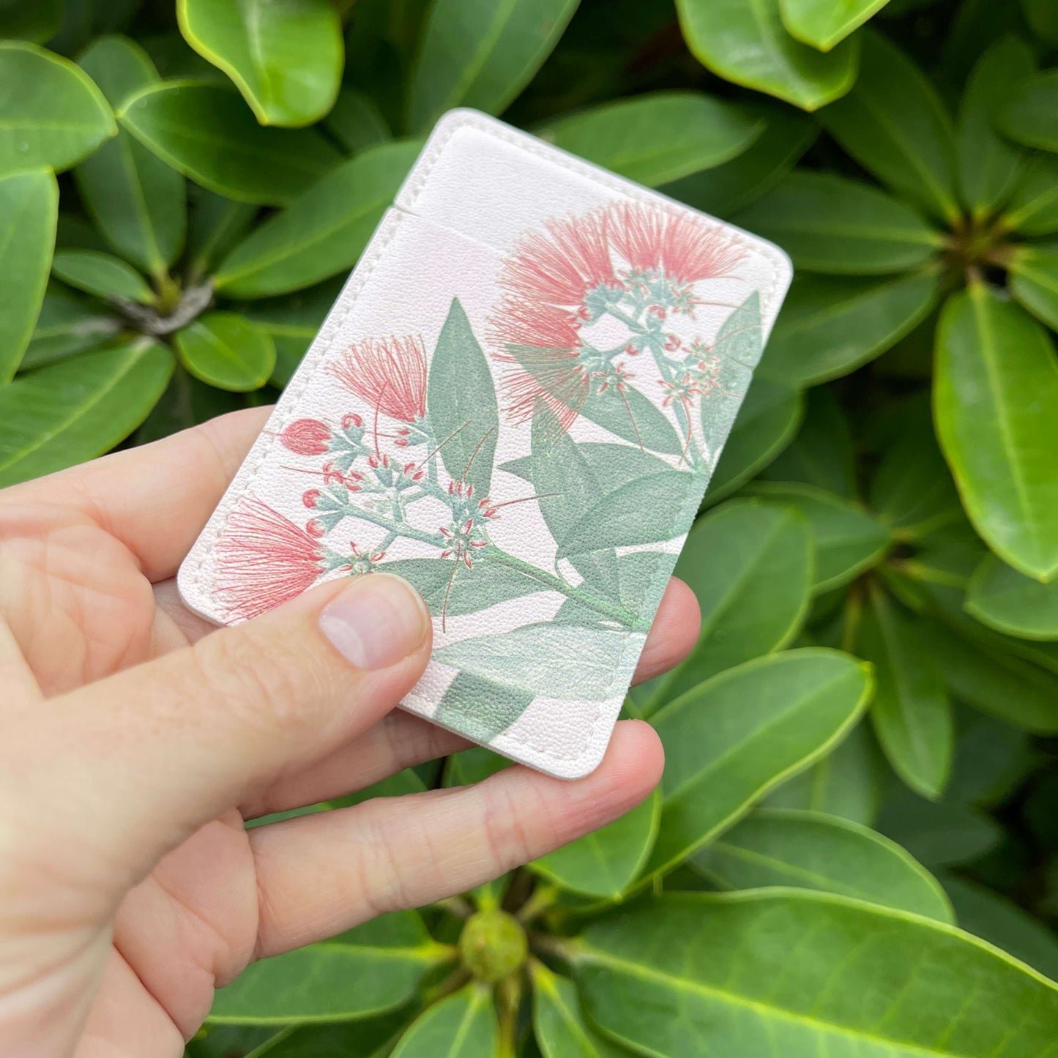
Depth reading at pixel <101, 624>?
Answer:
About 202 mm
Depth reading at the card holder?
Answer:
About 215 mm
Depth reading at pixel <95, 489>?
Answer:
About 212 mm
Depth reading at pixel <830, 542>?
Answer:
About 245 mm
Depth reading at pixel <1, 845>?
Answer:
About 165 mm
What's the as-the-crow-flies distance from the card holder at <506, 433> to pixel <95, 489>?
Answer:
About 64 mm
